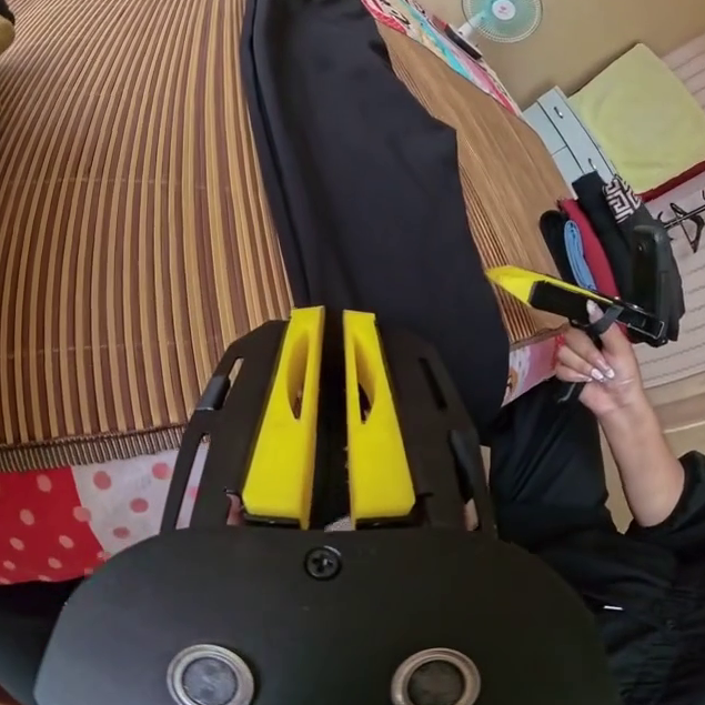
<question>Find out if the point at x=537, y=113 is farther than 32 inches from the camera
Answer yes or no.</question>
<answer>yes</answer>
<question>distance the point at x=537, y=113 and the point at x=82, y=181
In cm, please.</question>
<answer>279.6 centimeters</answer>
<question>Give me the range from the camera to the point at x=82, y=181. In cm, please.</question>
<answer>14.0 centimeters</answer>
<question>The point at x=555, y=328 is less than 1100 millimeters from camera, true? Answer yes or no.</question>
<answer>yes</answer>
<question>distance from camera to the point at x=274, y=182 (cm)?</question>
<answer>21.5 centimeters</answer>
